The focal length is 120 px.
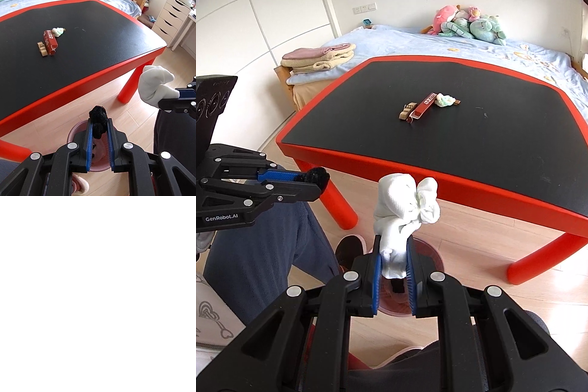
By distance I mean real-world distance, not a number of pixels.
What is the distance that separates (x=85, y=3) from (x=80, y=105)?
569 mm

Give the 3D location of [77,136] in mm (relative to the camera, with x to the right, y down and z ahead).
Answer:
(-17, 32, 95)

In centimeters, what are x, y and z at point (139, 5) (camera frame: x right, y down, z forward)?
(36.6, -82.3, 79.2)

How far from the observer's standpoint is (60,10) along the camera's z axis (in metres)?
0.37

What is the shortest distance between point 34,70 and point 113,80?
687 millimetres

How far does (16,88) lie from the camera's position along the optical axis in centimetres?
18.4

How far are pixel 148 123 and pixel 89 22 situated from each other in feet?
2.21

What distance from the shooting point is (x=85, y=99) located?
73.5 centimetres

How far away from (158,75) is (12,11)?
0.87 meters

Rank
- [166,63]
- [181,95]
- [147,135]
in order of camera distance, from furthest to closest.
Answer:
1. [166,63]
2. [147,135]
3. [181,95]

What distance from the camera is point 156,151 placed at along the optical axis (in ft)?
1.00

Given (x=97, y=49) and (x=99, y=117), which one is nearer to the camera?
(x=99, y=117)

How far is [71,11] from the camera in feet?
1.24

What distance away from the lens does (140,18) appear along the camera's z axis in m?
1.52

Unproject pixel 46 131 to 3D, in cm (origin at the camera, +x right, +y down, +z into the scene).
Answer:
(-27.9, 18.0, 59.4)

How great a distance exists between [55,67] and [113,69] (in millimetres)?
120

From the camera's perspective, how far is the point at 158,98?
5.63 inches

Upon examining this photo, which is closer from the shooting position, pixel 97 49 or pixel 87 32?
pixel 97 49

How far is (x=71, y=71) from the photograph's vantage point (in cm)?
22.7

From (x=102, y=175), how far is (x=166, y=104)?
1.844 ft

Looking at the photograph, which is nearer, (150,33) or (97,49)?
(97,49)

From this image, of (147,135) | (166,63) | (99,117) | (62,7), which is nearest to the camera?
(99,117)

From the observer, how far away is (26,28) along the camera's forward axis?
0.915 ft
